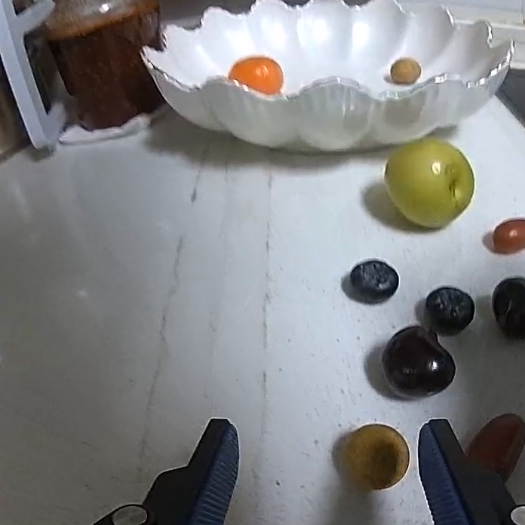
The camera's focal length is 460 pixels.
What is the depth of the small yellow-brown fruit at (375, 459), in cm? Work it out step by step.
Actual span ~ 2.4 cm
Edge pixels: (357, 427), (391, 487)
Span in pixels = sqrt((391 - 357)**2 + (487 - 427)**2) = 69 px
Distance = focal length * actual span / span in pixels = 460 * 2.4 / 69 = 16.0 cm
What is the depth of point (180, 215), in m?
0.264
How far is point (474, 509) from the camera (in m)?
0.076
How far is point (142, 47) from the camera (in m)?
0.313
